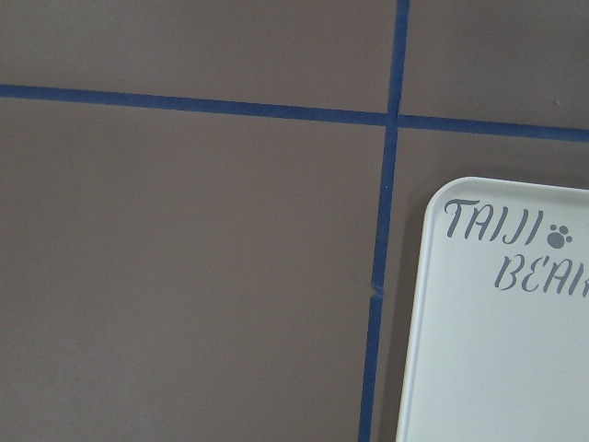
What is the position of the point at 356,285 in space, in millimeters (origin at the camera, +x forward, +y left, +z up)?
(343, -49, -50)

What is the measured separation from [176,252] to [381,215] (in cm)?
16.6

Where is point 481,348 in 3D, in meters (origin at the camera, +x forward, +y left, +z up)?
(0.342, -0.150, -0.100)

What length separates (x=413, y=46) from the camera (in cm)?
33.1

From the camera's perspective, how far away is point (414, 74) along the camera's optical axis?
33.2 cm

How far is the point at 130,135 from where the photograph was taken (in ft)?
1.105

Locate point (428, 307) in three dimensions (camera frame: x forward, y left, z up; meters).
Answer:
(0.341, -0.106, -0.067)

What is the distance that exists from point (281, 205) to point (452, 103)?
155mm

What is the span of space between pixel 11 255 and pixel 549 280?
1.415ft

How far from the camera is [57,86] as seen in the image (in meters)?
0.335

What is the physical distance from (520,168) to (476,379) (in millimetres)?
172

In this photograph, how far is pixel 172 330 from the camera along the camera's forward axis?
346 mm

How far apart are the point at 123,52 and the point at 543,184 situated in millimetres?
341

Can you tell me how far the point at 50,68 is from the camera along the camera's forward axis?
1.095 feet

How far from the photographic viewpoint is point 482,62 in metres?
0.331

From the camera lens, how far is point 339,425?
13.78 inches

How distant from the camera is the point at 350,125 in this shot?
335 mm

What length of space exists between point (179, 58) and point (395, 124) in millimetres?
175
